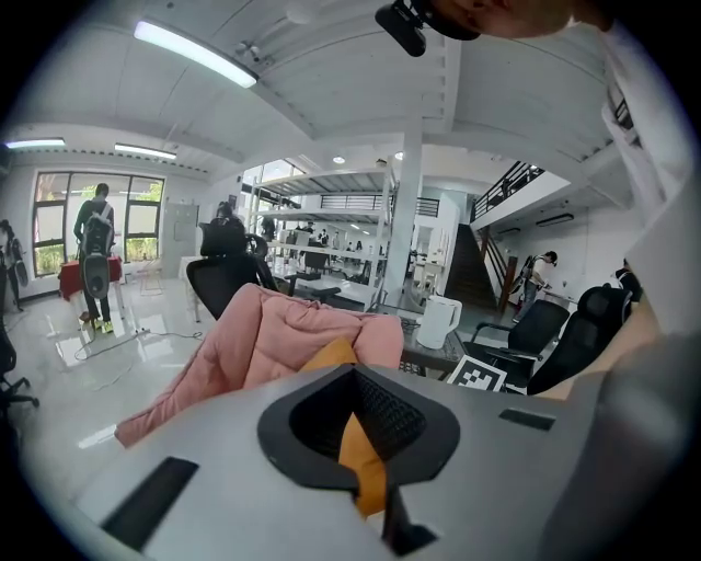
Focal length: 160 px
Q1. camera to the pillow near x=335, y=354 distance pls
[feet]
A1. 1.4

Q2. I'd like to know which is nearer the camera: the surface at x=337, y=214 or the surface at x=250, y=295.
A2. surface at x=250, y=295

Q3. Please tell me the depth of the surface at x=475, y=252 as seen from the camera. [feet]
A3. 15.0

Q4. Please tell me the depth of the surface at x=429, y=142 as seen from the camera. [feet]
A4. 5.4

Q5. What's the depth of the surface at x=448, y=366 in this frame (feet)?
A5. 2.3

